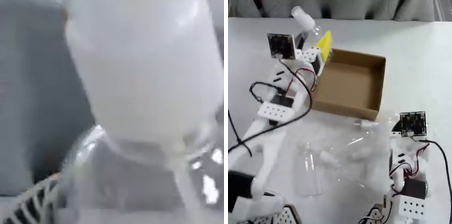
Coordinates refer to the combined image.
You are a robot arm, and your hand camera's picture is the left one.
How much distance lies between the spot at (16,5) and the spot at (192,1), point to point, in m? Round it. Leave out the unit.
0.24
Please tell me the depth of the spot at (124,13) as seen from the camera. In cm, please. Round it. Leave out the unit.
8
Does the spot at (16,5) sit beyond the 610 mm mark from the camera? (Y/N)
N
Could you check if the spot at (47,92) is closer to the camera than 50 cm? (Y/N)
Y
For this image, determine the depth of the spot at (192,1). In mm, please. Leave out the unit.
88
